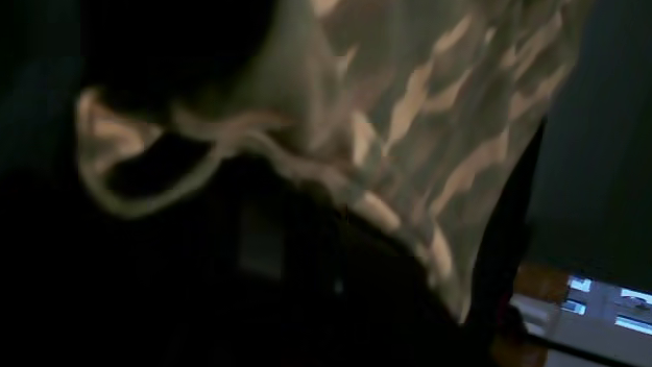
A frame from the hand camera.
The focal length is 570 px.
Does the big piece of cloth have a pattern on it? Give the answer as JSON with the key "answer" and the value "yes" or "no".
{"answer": "yes"}
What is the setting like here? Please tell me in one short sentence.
It is a very dark, shadowy place with a brighter patch at the lower right.
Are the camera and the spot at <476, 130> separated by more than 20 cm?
yes
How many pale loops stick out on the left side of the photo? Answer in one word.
One
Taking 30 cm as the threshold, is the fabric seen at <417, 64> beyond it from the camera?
no
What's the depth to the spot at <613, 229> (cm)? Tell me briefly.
Close to 94.2 cm.
